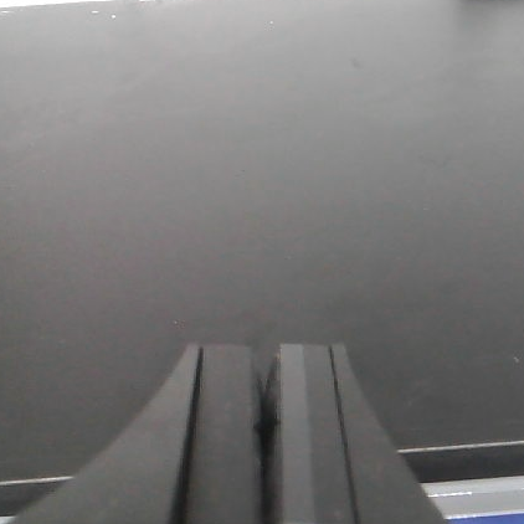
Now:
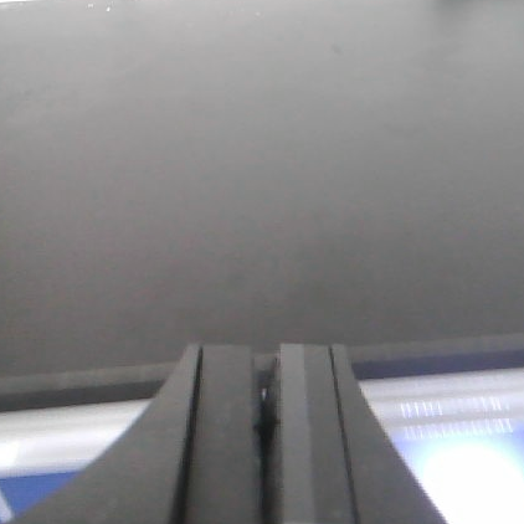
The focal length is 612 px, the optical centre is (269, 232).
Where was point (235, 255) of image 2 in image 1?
[248, 309]
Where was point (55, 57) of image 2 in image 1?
[56, 70]
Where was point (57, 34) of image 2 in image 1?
[59, 43]
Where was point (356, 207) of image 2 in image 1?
[384, 253]
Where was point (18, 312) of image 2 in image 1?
[3, 377]
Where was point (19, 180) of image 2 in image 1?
[11, 214]
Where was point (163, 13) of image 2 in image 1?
[170, 20]
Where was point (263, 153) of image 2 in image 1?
[279, 184]
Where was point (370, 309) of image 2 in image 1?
[405, 383]
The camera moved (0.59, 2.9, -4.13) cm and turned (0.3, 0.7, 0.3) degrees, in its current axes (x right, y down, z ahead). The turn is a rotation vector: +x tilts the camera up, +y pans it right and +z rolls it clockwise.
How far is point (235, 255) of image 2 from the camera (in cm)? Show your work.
In image 1: (248, 309)
Lens distortion: small
Corrected for the turn = (248, 309) rotated by (-0.3, -0.7, -0.3) degrees = (241, 312)
Shift in y = 312 − 255 = 57 px
Pixels from centre = 312 − 232 = 80 px
Depth = (focal length × move down − pixels from centre × move ahead) ÷ shift = (612 × 2.9 − 80 × (-4.13)) ÷ 57 = (1774.8 − (-330.4)) ÷ 57 = 2105.2 ÷ 57 = 36.9 cm
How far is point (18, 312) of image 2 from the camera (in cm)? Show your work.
In image 1: (3, 377)
Lens distortion: small
Corrected for the turn = (3, 377) rotated by (-0.3, -0.7, -0.3) degrees = (-6, 383)
Shift in y = 383 − 312 = 71 px
Pixels from centre = 383 − 232 = 151 px
Depth = (focal length × move down − pixels from centre × move ahead) ÷ shift = (612 × 2.9 − 151 × (-4.13)) ÷ 71 = (1774.8 − (-623.63)) ÷ 71 = 2398.43 ÷ 71 = 33.8 cm
